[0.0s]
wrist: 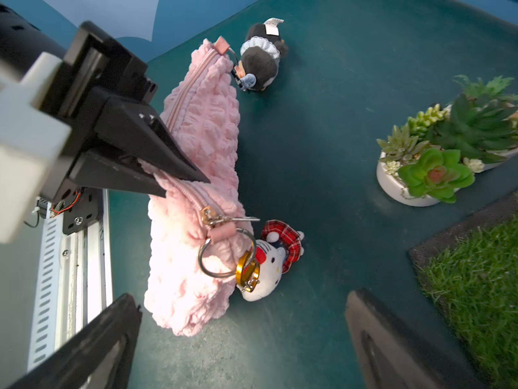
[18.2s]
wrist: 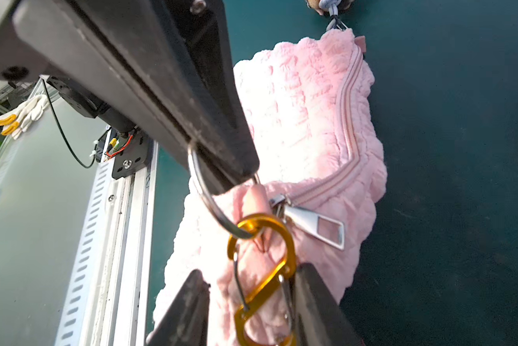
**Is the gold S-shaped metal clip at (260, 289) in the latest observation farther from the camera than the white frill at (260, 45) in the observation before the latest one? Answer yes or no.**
no

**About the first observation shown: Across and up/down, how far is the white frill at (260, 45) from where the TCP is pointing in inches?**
right by 1.5in and up by 4.8in

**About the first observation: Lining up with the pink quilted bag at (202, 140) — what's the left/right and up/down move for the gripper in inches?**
left by 1.4in and up by 1.1in

